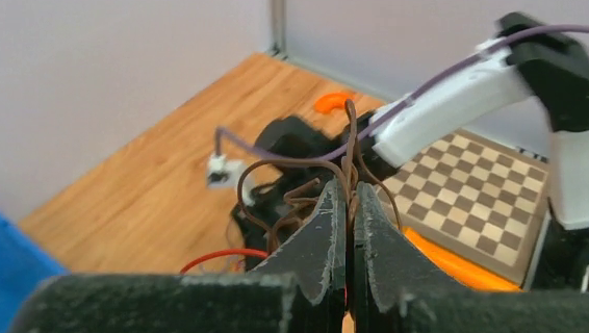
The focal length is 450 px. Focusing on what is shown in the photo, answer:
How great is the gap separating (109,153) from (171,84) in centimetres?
17.6

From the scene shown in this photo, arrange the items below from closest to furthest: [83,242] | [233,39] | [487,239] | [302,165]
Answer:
[302,165]
[487,239]
[83,242]
[233,39]

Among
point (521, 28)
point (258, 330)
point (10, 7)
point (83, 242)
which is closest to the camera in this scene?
point (258, 330)

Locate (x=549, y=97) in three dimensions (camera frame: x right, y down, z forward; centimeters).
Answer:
(25.3, -6.8, 41.3)

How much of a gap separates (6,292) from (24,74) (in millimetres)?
309

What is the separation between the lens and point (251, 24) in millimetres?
1067

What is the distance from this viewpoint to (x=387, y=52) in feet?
3.300

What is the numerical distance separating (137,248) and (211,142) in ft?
0.825

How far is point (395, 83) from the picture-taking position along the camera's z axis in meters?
1.047

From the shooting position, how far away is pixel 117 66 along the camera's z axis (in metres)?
0.809

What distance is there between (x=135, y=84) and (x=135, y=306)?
885 mm

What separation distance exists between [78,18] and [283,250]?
74.1cm

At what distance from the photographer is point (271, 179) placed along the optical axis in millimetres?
623

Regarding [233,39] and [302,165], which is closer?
[302,165]

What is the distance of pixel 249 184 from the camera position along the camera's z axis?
0.621 meters

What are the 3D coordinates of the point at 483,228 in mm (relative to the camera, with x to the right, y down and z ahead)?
(314, 104, 720)

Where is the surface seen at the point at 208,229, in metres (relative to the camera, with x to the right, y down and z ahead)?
(-0.136, 0.101, 0.763)

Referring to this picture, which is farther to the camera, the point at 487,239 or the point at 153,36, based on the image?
the point at 153,36

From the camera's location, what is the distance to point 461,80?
0.450m

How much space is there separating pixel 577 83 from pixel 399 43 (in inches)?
23.99

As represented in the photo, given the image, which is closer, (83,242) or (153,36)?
(83,242)

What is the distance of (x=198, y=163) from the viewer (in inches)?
34.09

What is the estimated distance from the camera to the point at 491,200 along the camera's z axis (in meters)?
0.759
